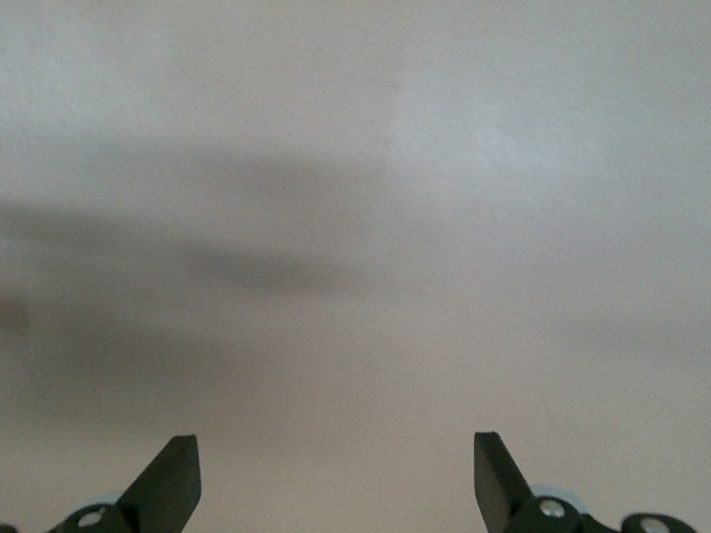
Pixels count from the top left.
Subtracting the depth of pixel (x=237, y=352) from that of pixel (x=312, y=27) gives -3.0 inches.
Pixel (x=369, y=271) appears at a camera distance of 17.4 inches.
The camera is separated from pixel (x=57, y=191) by 17.5 inches.
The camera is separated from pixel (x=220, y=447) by 19.7 inches.
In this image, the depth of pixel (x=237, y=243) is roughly 17.5 inches.
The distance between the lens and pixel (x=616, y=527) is 19.3 inches.
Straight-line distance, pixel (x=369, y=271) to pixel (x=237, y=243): 5.0 inches.
